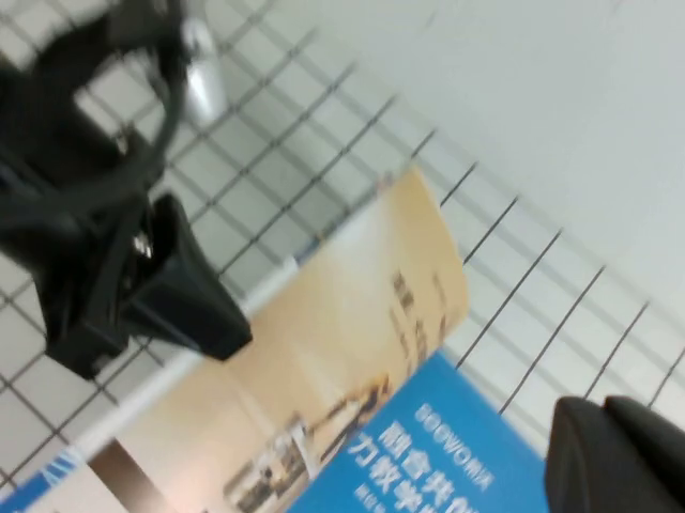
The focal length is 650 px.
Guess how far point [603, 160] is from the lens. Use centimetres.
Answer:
50.1 cm.
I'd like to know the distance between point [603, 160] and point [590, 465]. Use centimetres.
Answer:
45.7 cm.
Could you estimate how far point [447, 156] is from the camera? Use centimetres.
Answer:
59.7 cm.
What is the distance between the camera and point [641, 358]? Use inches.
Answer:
22.0 in.
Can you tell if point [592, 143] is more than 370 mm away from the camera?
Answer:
Yep.
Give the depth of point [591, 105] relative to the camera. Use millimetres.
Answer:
472 mm.
